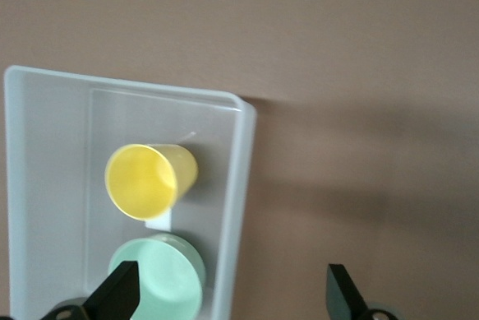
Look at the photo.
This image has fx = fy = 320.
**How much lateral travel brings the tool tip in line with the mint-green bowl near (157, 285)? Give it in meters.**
0.121 m left, approximately.

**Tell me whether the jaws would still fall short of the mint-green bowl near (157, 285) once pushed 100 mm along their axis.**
Yes

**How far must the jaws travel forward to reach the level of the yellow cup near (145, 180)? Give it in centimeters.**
About 20.3 cm, forward only.

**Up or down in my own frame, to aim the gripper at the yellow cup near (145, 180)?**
It's up in the gripper's frame.

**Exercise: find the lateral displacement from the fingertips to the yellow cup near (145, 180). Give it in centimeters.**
11.5 cm left, approximately.

